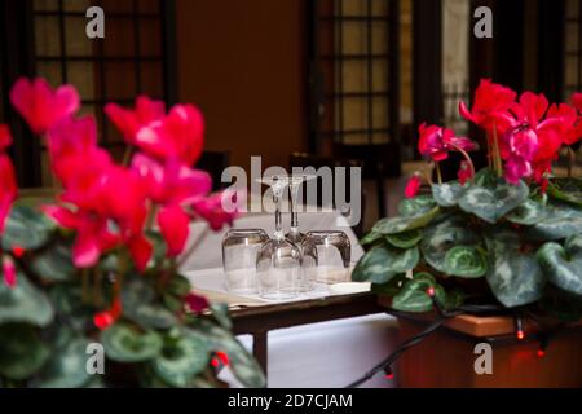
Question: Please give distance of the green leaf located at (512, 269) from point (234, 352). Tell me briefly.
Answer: Close to 0.49 meters.

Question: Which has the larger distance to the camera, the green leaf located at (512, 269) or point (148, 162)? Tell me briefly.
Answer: I think the green leaf located at (512, 269).

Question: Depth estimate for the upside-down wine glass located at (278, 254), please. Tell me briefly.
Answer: The camera is 2.45 meters from the upside-down wine glass located at (278, 254).

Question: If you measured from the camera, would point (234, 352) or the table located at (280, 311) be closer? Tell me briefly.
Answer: Point (234, 352), it seems.

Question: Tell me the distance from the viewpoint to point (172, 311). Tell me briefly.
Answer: Depth: 1.76 meters.

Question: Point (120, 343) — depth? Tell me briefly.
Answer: 1.71 meters.

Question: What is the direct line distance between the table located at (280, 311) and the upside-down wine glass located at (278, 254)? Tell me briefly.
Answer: About 0.24 meters, straight-line.

